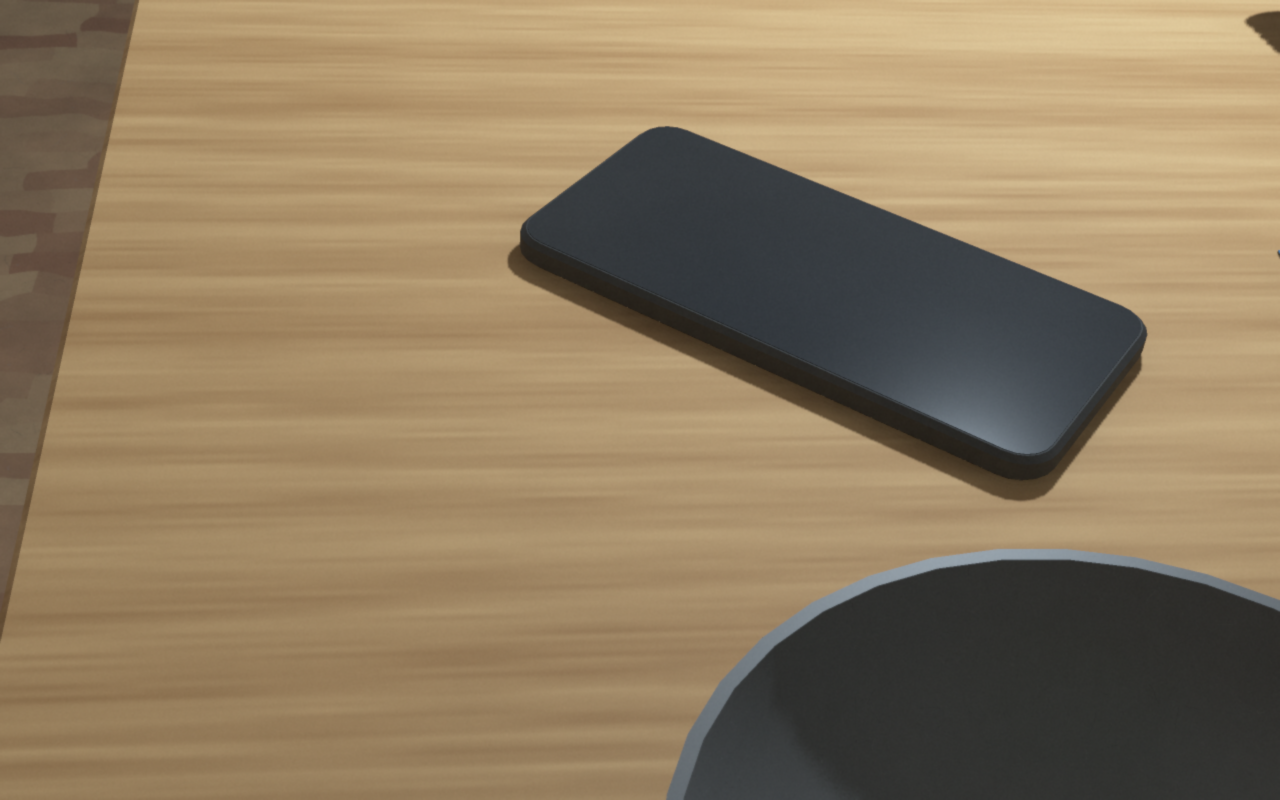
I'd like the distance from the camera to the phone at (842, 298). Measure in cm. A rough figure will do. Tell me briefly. The camera sees the phone at (842, 298) at a depth of 50 centimetres.
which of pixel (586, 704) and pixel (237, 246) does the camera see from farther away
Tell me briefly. Between pixel (586, 704) and pixel (237, 246), the one lying at greater depth is pixel (237, 246).
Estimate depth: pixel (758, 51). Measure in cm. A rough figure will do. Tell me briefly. The camera sees pixel (758, 51) at a depth of 62 centimetres.
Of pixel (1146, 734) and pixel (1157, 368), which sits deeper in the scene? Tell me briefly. Of pixel (1146, 734) and pixel (1157, 368), the one sitting further away is pixel (1157, 368).
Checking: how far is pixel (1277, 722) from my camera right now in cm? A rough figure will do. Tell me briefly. Pixel (1277, 722) appears at a camera distance of 38 centimetres.
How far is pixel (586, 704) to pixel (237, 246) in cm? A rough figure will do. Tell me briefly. Pixel (237, 246) lies at a distance from pixel (586, 704) of about 19 centimetres.
